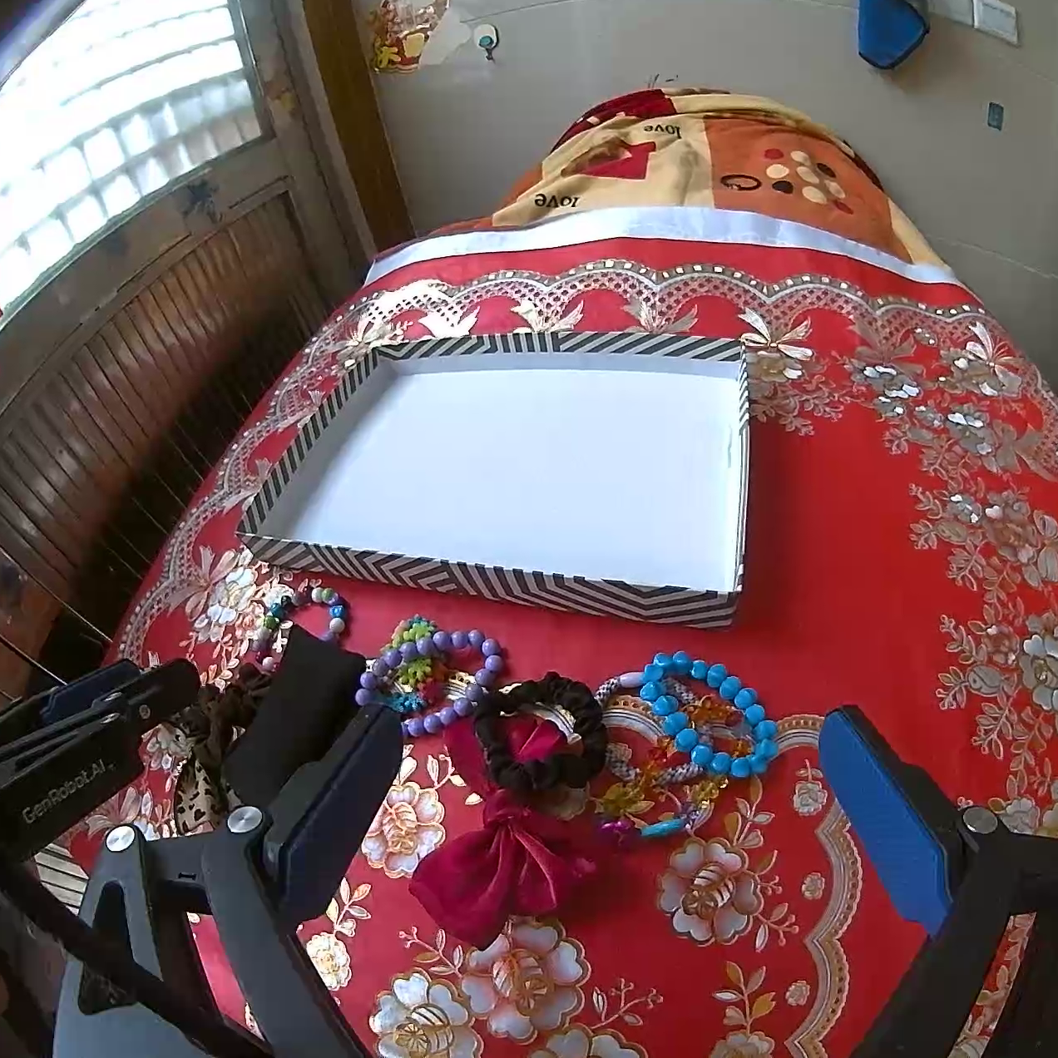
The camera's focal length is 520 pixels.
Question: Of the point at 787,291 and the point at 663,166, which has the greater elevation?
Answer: the point at 663,166

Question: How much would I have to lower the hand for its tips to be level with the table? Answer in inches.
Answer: 4.4 inches

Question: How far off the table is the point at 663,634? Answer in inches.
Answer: 0.0 inches

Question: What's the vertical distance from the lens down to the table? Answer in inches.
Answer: 9.3 inches

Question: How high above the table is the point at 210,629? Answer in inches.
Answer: 0.0 inches

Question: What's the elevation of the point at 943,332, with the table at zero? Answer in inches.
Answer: 0.6 inches

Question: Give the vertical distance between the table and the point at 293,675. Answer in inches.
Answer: 1.3 inches

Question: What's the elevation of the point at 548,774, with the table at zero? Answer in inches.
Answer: 1.2 inches

